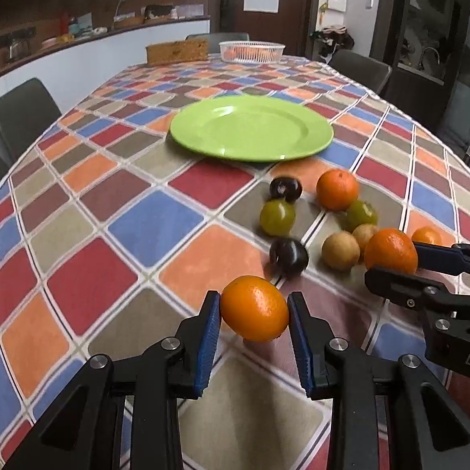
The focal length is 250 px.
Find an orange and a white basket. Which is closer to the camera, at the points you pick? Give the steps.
Orange: pixel (253, 307), depth: about 10.2 cm
White basket: pixel (240, 51), depth: about 72.2 cm
Depths: 10.2 < 72.2
Closer to the camera: orange
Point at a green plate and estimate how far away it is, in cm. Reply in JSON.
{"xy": [247, 127], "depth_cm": 31.9}
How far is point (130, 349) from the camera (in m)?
0.128
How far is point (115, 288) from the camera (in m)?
0.155
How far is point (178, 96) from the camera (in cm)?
43.4
